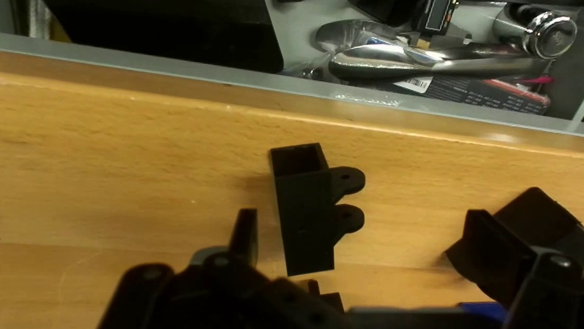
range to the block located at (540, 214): 262mm.
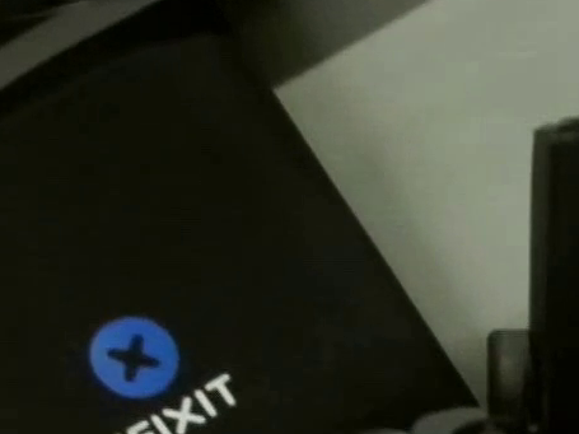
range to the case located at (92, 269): 239mm.
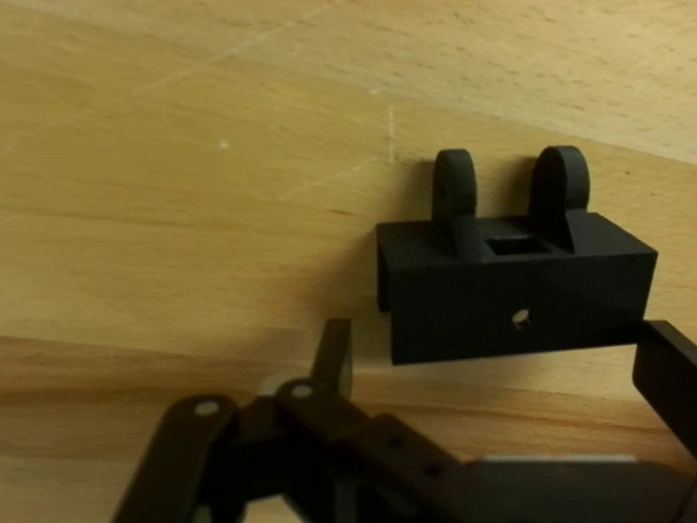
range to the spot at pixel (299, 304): 178mm.
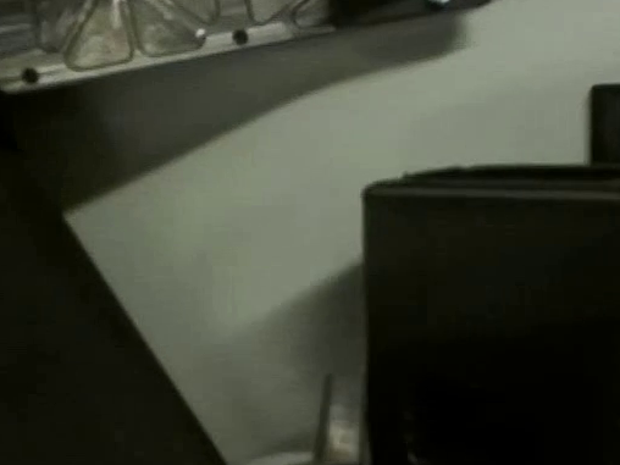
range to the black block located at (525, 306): 134mm.
